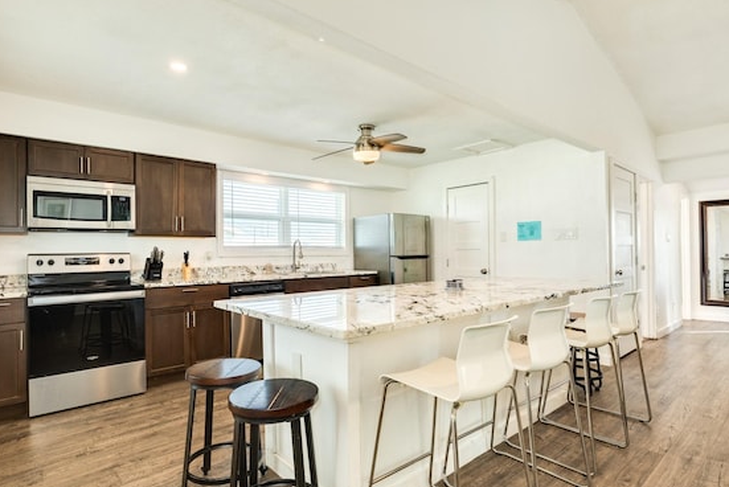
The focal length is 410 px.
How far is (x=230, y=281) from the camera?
411cm

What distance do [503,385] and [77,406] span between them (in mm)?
3201

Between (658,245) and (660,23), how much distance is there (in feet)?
10.9

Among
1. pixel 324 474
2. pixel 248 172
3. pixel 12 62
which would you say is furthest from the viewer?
pixel 248 172

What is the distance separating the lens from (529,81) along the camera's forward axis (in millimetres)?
3215

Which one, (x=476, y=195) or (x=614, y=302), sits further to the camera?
(x=476, y=195)

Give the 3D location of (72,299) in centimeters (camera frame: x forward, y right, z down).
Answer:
(308, -225, 43)

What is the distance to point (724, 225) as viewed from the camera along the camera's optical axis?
274 inches

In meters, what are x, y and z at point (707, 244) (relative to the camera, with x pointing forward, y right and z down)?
(7.10, 5.79, 0.02)

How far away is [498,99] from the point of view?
2855 mm

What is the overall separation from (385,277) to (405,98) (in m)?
2.62

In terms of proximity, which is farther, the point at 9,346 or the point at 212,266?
the point at 212,266

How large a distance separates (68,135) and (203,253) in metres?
1.64

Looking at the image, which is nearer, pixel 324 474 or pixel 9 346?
pixel 324 474

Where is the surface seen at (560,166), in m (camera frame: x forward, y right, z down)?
(4.66, 2.18, -0.86)

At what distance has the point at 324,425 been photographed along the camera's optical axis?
185cm

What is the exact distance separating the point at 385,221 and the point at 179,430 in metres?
3.58

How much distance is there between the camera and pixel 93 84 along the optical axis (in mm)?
3039

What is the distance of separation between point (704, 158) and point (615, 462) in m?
5.01

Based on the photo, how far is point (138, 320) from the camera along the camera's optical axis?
3.42 meters

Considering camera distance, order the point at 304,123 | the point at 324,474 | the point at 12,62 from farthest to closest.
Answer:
the point at 304,123
the point at 12,62
the point at 324,474

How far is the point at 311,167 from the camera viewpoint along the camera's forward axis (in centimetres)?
515

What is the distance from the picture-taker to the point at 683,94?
4651 mm
